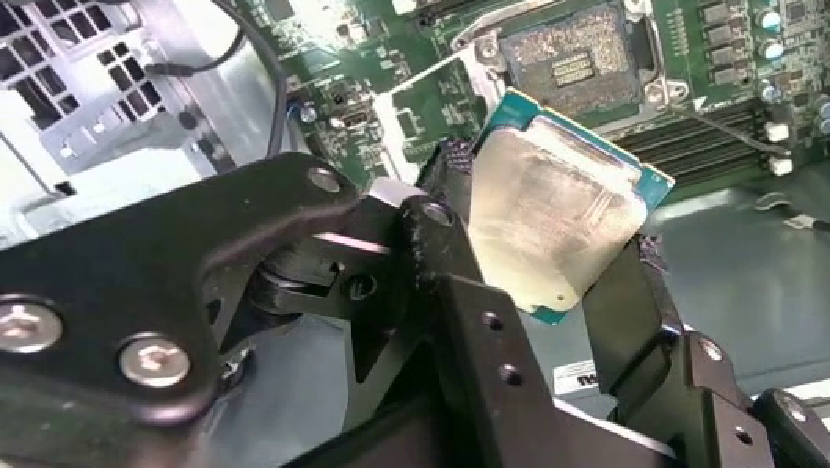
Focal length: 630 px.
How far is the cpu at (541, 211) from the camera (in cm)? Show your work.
Real size: about 4.1 cm
Opposite edges: (471, 171), (615, 254)
Size in the image = sqrt((615 - 471)^2 + (254 - 171)^2) = 166 px
Depth = focal length * real size / size in the image = 630 * 4.1 / 166 = 15.6 cm
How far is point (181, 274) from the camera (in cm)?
7.2
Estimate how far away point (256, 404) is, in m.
0.330
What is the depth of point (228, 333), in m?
0.092
